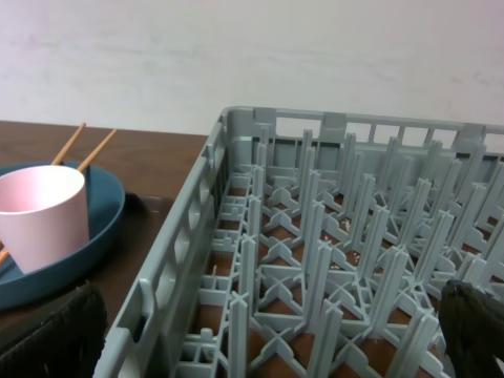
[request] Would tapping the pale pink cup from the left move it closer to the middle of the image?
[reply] yes
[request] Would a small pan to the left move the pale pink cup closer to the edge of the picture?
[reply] no
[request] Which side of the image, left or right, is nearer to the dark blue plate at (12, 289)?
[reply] left
